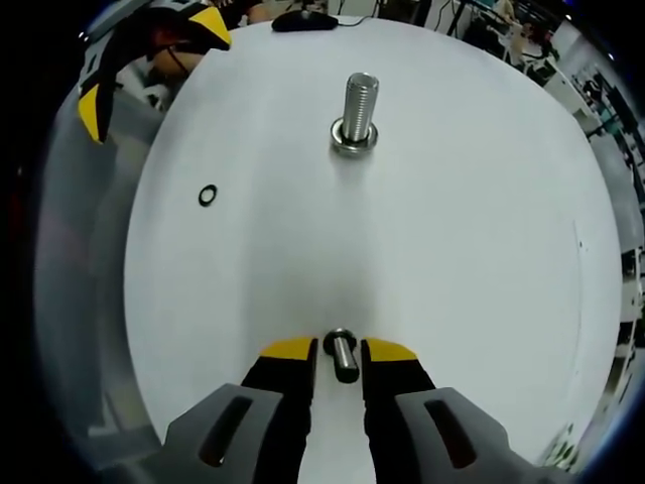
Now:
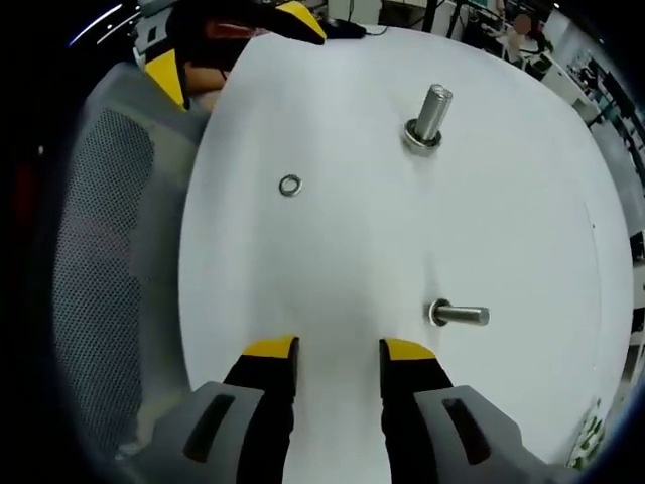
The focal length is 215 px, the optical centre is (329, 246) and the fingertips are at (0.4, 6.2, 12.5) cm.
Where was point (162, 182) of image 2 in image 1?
[118, 185]
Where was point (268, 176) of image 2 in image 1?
[191, 187]
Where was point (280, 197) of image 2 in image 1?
[199, 207]
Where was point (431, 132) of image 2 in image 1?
[362, 131]
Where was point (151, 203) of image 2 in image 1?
[107, 206]
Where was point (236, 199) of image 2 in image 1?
[166, 208]
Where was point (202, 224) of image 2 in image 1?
[141, 232]
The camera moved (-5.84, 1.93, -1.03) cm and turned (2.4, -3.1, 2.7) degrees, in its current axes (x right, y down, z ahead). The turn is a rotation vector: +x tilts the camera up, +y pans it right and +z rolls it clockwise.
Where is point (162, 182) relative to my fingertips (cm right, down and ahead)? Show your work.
In image 1: (118, 185)
Lens distortion: too large to triangulate
Estimated depth: about 17.1 cm
Right of the camera: about -18.0 cm
Down from the camera: about -7.0 cm
From the fingertips = (right, down, depth) - fingertips = (-18.0, -7.0, 17.1) - (0.4, 6.2, 12.5) = (-18.4, -13.2, 4.6) cm
If I closed now, would that point be between the fingertips? no
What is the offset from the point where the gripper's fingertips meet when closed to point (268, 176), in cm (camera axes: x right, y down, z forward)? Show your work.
In image 1: (191, 187)
Lens distortion: too large to triangulate
Estimated depth: about 16.9 cm
Right of the camera: about -5.2 cm
Down from the camera: about -5.9 cm
From the fingertips = (right, down, depth) - fingertips = (-5.2, -5.9, 16.9) - (0.4, 6.2, 12.5) = (-5.6, -12.1, 4.4) cm
If I closed now, would that point be between the fingertips? no
